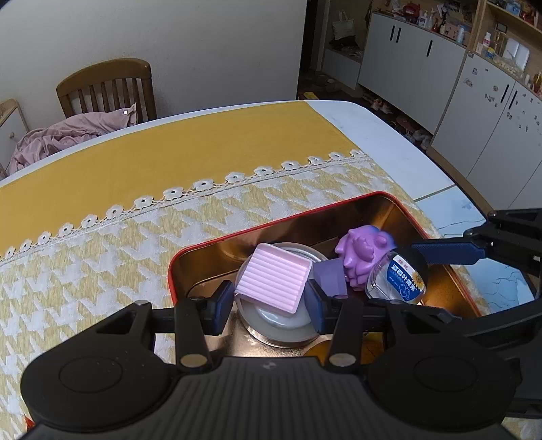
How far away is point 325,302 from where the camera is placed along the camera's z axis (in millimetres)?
113

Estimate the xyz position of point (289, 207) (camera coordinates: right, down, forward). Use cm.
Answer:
(2.2, -1.9, 26.5)

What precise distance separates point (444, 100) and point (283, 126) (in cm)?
183.7

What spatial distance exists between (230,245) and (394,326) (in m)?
0.121

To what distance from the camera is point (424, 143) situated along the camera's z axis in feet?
5.774

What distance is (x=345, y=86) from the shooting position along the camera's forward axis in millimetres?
2348

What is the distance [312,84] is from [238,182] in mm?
2529

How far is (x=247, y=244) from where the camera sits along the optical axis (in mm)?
179

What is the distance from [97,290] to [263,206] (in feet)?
0.613

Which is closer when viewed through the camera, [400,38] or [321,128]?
[321,128]

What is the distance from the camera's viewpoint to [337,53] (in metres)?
2.226

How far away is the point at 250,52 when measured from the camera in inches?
36.06

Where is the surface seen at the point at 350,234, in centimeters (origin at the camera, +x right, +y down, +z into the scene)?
(6.0, 0.6, 18.1)

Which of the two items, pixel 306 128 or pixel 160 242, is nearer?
pixel 160 242

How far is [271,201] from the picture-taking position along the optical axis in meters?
0.267

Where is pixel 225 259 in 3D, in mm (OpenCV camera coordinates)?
(-31, 25, 181)

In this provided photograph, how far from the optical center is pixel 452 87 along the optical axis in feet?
4.182

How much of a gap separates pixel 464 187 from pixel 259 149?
1.918 metres

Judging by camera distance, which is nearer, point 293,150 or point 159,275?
point 159,275

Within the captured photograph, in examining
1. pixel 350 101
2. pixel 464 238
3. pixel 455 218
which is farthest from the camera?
pixel 350 101

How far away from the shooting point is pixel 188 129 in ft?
1.138

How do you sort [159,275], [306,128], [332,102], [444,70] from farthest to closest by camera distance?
[444,70] → [332,102] → [306,128] → [159,275]

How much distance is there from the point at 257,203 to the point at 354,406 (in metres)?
0.233
